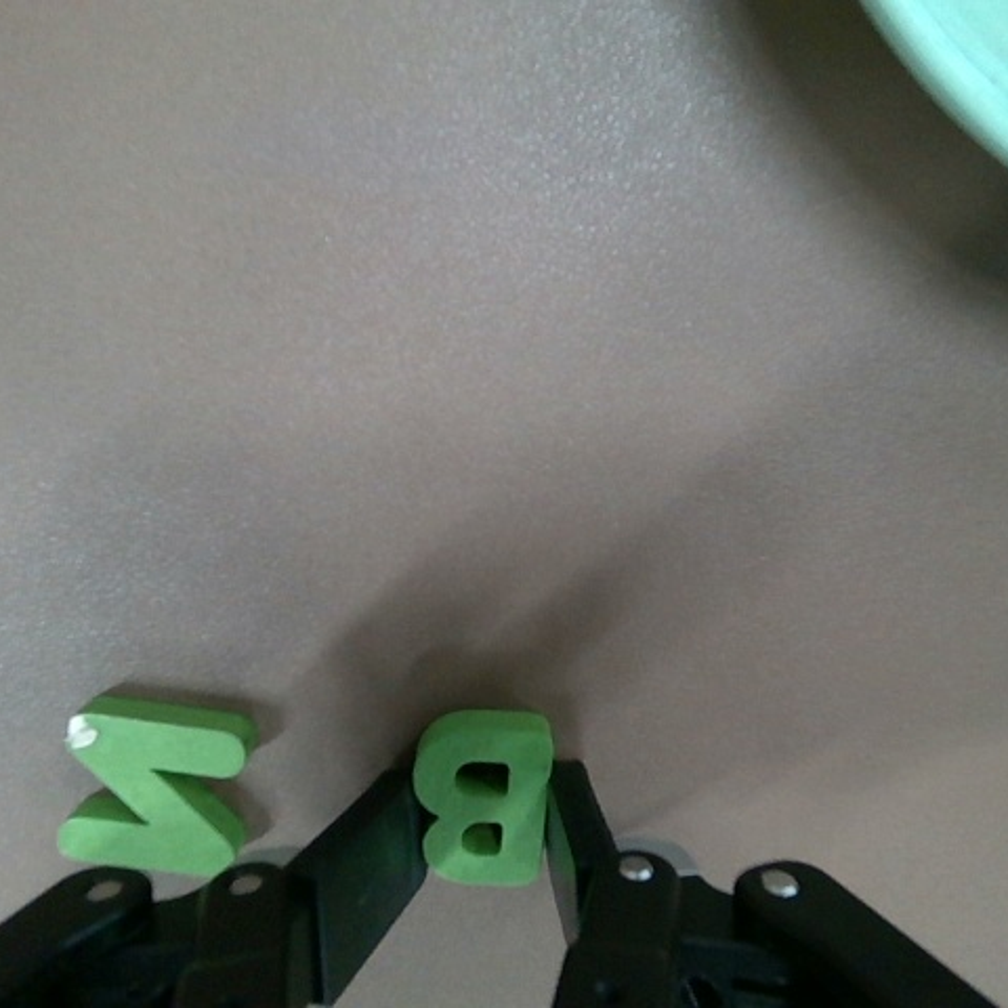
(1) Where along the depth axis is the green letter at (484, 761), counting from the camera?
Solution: Depth: 14.9 cm.
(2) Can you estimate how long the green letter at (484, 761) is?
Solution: Maybe 3.2 cm.
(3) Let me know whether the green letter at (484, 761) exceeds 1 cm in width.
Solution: yes
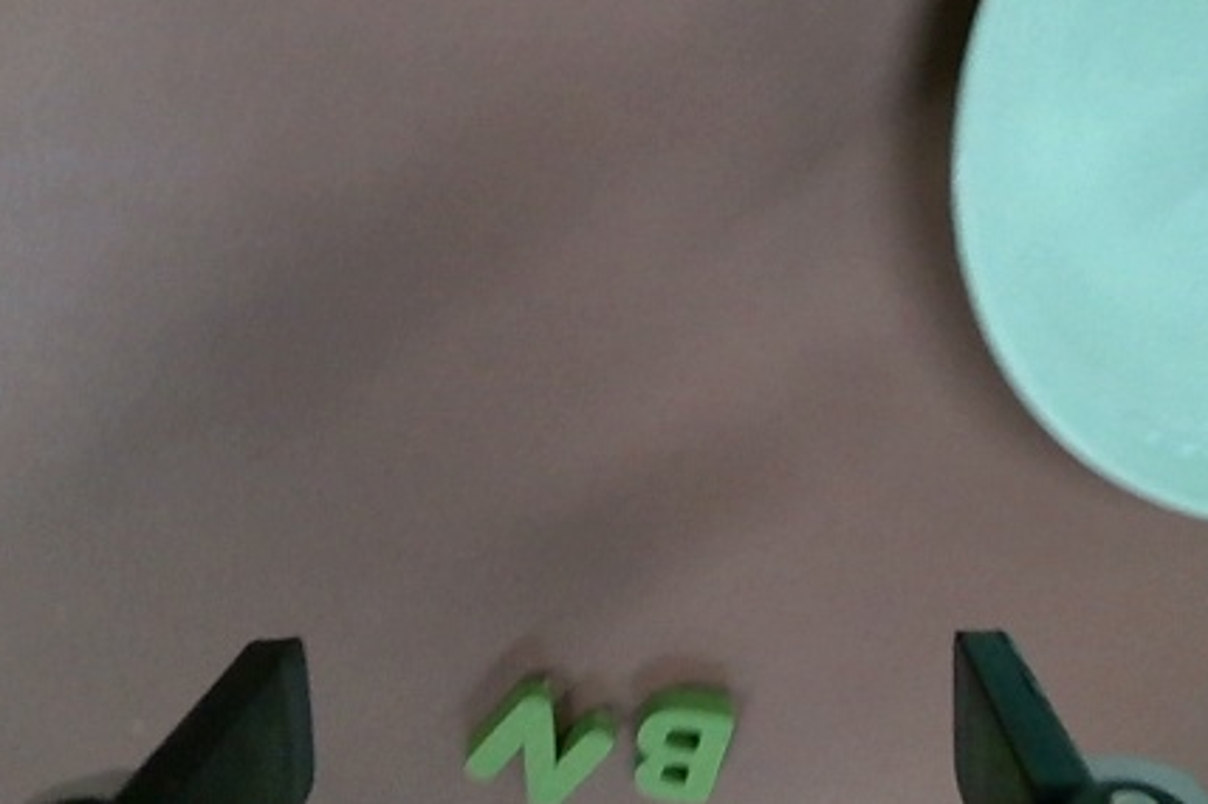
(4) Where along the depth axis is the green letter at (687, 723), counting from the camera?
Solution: Depth: 29.0 cm.
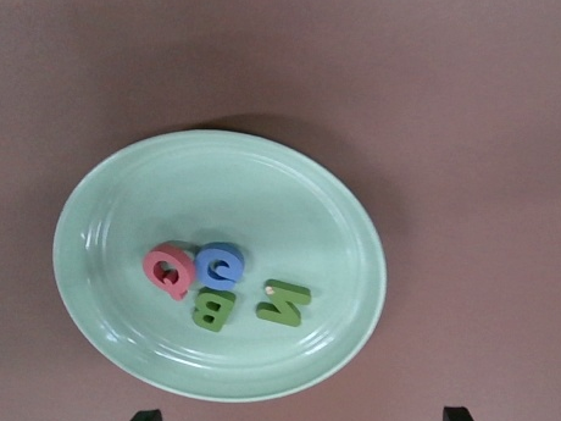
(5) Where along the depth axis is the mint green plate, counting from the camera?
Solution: Depth: 27.5 cm.
